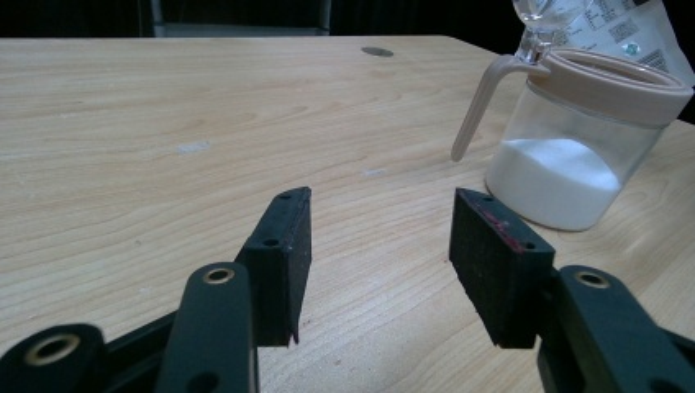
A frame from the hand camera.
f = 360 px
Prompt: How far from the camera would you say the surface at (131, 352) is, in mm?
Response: about 60 mm

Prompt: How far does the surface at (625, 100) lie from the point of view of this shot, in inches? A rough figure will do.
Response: about 7 in

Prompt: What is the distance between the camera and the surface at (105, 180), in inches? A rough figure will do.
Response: about 8 in

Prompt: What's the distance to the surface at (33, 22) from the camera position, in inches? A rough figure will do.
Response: about 47 in

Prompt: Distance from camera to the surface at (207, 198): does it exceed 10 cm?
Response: yes

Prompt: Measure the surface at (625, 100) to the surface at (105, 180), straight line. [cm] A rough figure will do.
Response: about 28 cm

